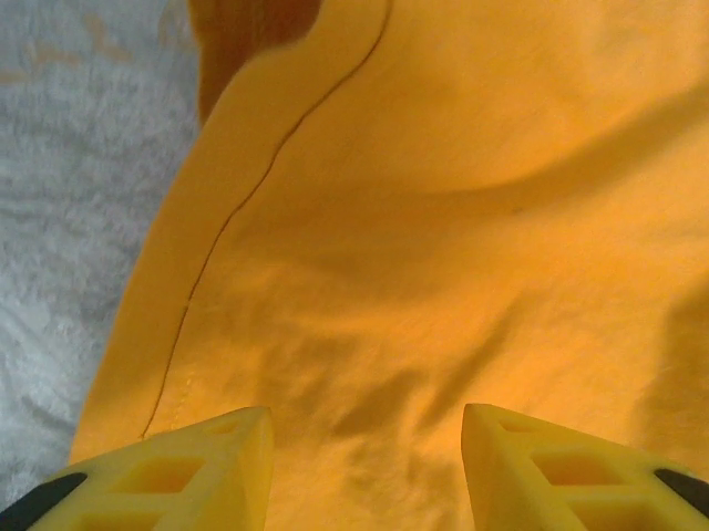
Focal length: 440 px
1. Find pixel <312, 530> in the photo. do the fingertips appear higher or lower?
Higher.
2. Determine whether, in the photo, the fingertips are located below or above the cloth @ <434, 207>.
Below.
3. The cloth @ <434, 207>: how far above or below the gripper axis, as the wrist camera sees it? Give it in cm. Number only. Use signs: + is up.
3.3
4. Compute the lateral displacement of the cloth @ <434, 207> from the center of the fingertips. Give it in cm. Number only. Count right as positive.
1.9
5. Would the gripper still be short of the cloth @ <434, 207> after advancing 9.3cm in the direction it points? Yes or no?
No.
